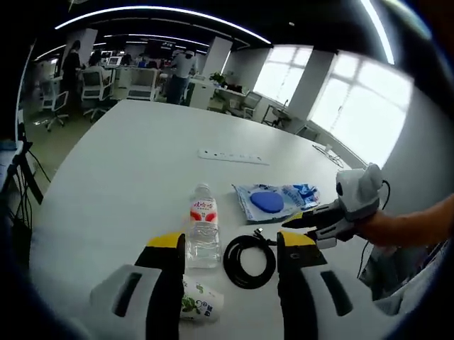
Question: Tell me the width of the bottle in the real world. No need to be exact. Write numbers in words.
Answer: forty-six millimetres

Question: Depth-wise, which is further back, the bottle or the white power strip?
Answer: the white power strip

